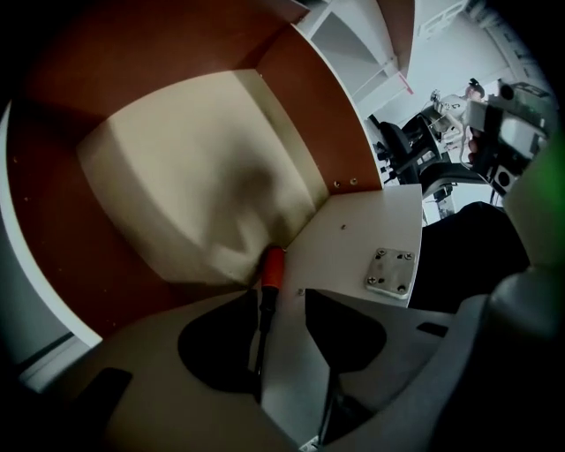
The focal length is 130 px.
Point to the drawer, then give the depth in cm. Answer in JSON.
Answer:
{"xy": [309, 107], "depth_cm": 16.0}

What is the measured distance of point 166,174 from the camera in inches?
4.78

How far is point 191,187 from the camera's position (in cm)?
13.7

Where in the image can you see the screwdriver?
(271, 269)

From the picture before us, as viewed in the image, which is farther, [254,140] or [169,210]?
[254,140]

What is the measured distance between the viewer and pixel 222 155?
15.2cm

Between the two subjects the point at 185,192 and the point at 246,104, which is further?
the point at 246,104

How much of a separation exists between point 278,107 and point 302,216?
193mm

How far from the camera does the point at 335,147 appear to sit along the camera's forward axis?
0.577ft

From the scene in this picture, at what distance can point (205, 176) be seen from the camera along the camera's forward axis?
0.144 m

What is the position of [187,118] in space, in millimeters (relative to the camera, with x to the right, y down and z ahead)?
(-125, -143, 126)

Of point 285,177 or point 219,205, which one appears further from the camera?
point 285,177

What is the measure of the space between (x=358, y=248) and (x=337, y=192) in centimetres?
13.4

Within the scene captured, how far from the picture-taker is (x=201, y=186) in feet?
0.469

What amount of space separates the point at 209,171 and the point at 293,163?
4.83 inches

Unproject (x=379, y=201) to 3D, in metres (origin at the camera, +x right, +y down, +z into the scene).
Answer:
(0.124, -0.033, 0.150)

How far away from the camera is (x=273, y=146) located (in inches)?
7.23

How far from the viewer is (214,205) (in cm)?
15.0

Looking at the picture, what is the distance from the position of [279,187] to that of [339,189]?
10.6 cm
